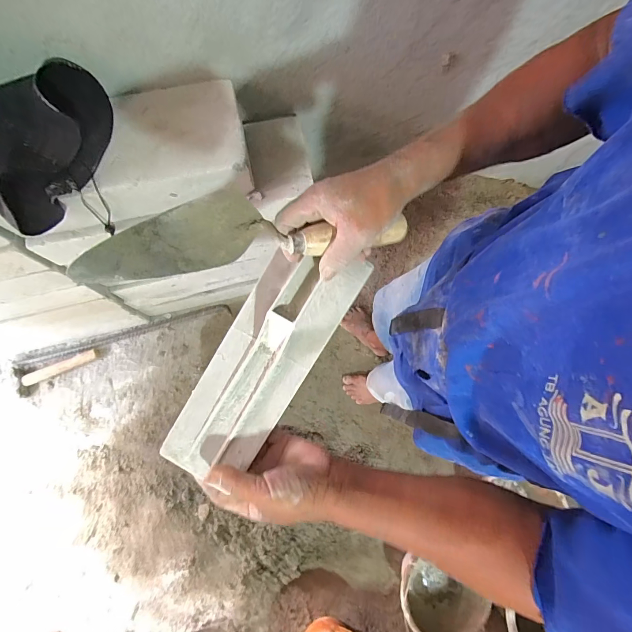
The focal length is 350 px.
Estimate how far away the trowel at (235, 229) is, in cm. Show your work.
Endpoints: (68, 267), (406, 220)
Actual size ≈ 33.2 cm
Apparent size = sqrt((406 - 68)^2 + (267 - 220)^2) = 341 px
Depth = focal length * actual size / apparent size = 350 * 33.2 / 341 = 34.1 cm
